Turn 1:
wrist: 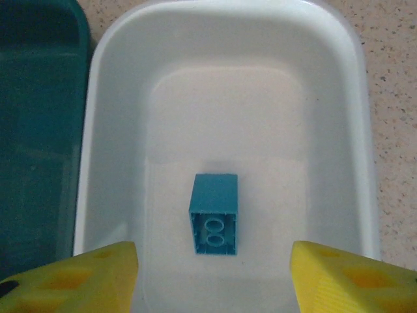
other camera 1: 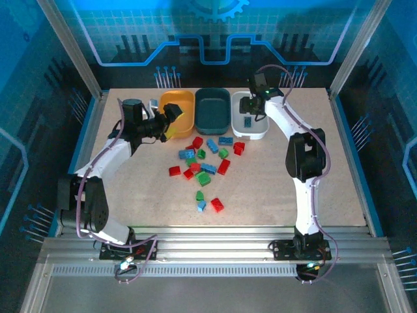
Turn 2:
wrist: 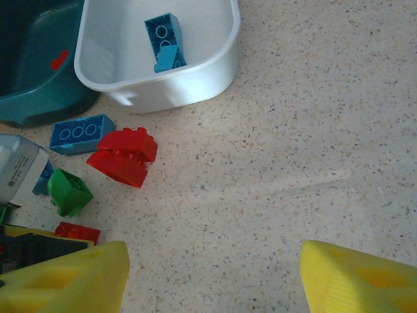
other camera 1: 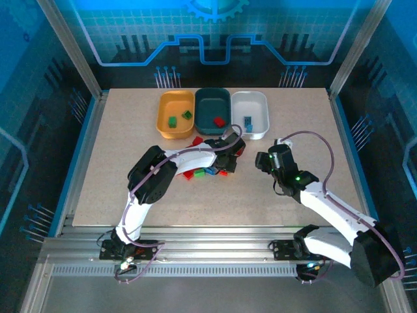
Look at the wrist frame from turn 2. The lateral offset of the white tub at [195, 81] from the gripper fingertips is 1.4 cm left.
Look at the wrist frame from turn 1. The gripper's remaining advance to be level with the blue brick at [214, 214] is 6.8 cm.
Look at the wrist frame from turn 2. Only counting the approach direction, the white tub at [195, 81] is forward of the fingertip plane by 16.8 cm.
